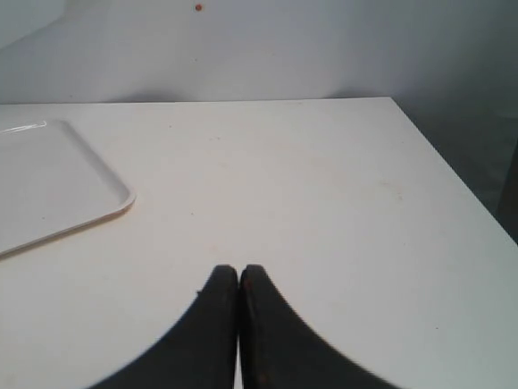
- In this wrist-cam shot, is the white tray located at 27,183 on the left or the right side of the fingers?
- Relative to my fingers, the white tray located at 27,183 is on my left.
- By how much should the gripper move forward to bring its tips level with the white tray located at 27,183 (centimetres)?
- The forward distance from the fingertips along the approach axis to the white tray located at 27,183 is 36.6 cm.
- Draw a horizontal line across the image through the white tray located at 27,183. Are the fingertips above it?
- No.
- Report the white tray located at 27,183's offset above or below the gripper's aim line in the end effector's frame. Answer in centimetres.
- The gripper's vertical error to the white tray located at 27,183, expressed in its own frame, is 8.4 cm down.
